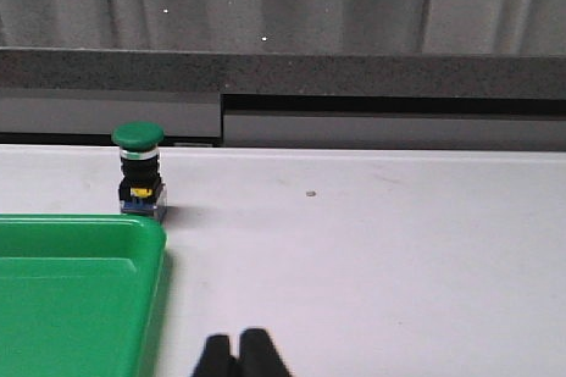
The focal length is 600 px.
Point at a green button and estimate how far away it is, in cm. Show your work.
Location: (132, 136)
Opposite edges: (112, 136), (164, 136)
Size in the image = 164 − 112 = 52 px
Physical size ≈ 3.7 cm
Distance = focal length × physical size ÷ size in the image = 600 × 3.7 ÷ 52 = 42.7 cm
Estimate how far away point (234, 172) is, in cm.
55.2
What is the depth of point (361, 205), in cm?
50.3
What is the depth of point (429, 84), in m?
0.55
